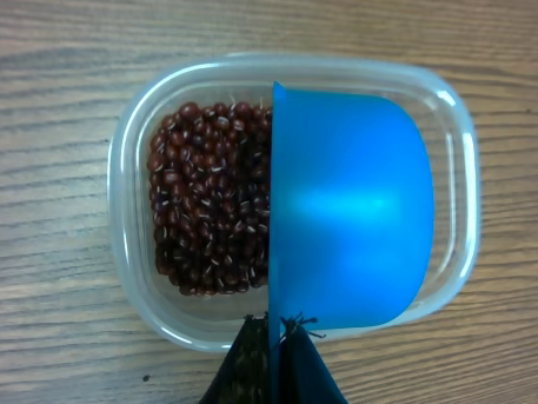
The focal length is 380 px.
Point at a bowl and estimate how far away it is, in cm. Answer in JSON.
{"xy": [198, 322], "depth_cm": 15.4}
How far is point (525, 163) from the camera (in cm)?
27.7
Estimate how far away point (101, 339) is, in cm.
20.3
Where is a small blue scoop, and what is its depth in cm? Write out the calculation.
Position in the image: (352, 212)
Edge pixels: (271, 205), (433, 209)
Size in pixels = sqrt((433 - 271)^2 + (209 - 205)^2) = 162 px
True size ≈ 4.3 cm
Depth = focal length * true size / size in pixels = 380 * 4.3 / 162 = 10.1 cm
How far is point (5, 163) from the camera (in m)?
0.188
